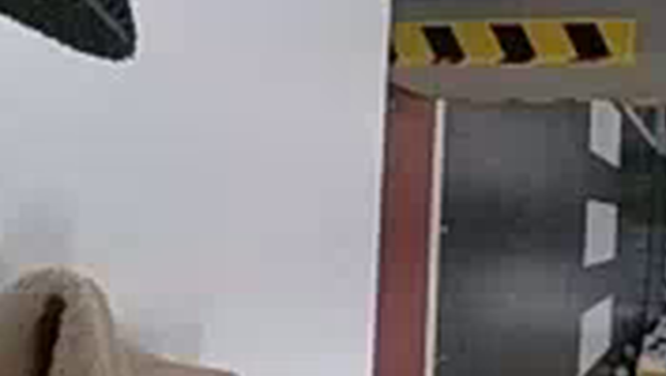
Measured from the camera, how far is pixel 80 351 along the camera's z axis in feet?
0.919

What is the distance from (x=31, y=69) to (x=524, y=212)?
4.311 metres

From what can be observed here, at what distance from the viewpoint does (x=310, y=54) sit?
474 millimetres

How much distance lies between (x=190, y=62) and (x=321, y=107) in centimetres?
11.8

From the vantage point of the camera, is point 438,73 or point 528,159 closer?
point 438,73

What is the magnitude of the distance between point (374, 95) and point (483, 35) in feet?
5.315

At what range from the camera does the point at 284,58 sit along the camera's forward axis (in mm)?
450

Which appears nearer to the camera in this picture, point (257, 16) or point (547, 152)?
point (257, 16)

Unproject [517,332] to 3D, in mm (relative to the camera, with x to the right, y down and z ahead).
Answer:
(1018, 796, 4358)

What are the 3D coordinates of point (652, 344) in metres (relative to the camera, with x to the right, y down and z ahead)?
(3.558, 1.728, 8.573)

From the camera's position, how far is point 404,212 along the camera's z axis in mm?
2833

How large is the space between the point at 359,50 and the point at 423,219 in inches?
97.80

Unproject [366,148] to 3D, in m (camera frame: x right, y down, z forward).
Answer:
(0.024, -0.025, 0.541)

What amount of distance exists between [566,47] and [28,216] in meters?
1.875

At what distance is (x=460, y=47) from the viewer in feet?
6.997

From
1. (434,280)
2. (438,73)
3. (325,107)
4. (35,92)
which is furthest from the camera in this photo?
(434,280)

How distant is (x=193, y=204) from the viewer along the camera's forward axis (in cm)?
38.4

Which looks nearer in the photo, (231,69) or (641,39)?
(231,69)

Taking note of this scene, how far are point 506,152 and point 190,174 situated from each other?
3.768 meters

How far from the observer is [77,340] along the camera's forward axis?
0.280 metres

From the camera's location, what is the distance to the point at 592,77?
89.12 inches

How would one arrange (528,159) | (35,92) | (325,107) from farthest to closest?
(528,159), (325,107), (35,92)

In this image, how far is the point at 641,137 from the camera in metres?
9.650
